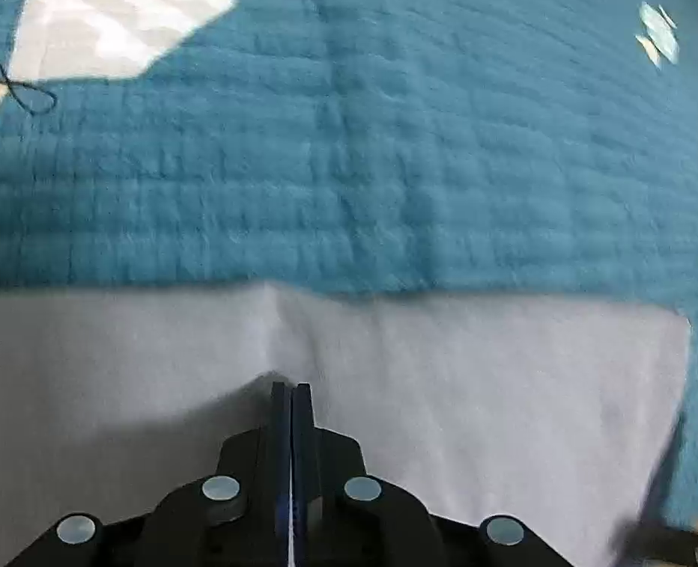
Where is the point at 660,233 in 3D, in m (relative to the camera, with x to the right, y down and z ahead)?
(0.233, -0.036, 0.281)

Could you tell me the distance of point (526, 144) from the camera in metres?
0.216

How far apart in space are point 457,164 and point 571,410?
0.419 feet

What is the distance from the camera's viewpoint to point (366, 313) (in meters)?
0.156

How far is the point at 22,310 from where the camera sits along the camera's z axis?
10.7cm

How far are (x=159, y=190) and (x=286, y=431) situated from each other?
85mm

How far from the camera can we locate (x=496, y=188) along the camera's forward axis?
0.200m

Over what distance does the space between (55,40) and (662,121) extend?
1.427 feet

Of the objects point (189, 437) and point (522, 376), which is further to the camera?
point (522, 376)

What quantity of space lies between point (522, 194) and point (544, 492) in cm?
14.0

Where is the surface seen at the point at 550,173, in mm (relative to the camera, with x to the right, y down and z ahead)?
(108, -57, 222)

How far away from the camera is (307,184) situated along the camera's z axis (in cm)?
15.8

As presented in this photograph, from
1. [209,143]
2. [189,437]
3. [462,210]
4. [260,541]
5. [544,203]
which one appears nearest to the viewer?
[260,541]

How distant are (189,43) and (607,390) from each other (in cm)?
25.3

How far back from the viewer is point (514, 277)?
197 mm

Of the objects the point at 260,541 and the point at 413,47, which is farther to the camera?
the point at 413,47

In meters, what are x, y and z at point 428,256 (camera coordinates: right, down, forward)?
(0.031, -0.010, 0.177)

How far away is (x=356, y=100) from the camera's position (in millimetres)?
171

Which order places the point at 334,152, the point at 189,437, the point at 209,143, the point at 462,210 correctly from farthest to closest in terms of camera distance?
the point at 462,210, the point at 334,152, the point at 209,143, the point at 189,437

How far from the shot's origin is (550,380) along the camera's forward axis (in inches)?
7.62

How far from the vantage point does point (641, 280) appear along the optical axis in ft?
0.844

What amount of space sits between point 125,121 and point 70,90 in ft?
0.078

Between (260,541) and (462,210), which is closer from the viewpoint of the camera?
(260,541)
